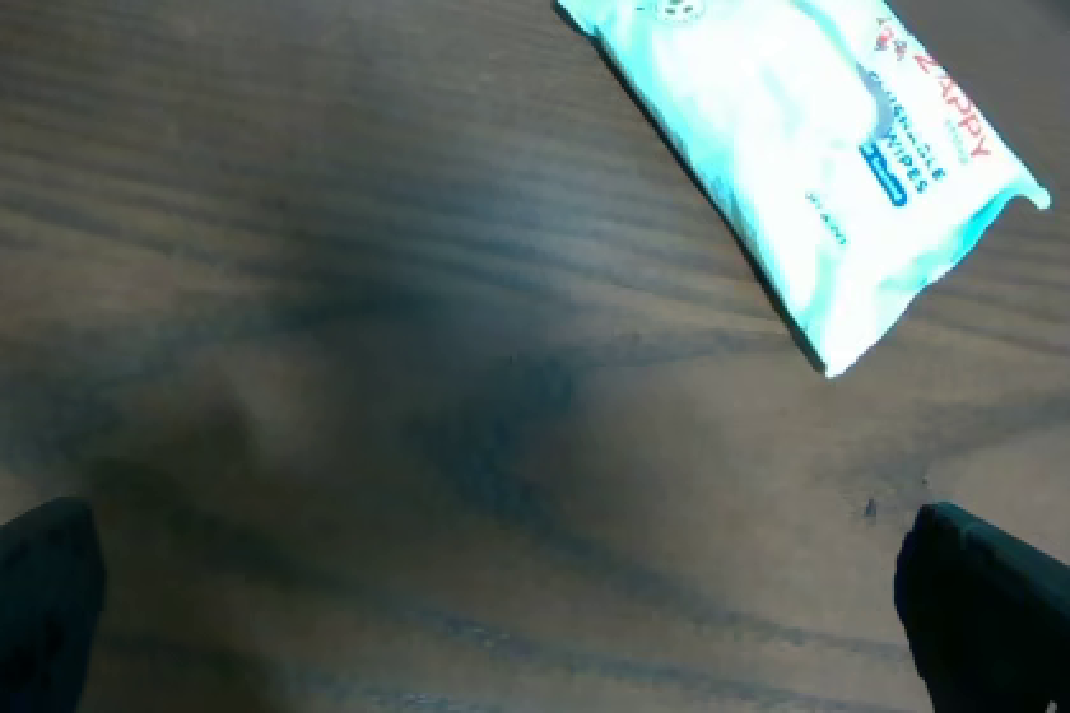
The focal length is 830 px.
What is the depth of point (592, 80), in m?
0.24
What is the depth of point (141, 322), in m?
0.18
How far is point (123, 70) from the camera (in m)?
0.20
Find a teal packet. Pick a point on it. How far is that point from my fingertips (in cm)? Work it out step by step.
Where the fingertips would meet: at (487, 549), depth ≈ 9.5 cm
Teal packet: at (849, 156), depth ≈ 20.5 cm
Ahead = object depth − fingertip depth = 20.5 − 9.5 = 11.0 cm
Right of the fingertips ≈ 8.9 cm
Down from the fingertips ≈ -5.8 cm
Distance = √(ahead² + right² + down²) = √(11.0² + 8.9² + (-5.8)²) = 15.3 cm
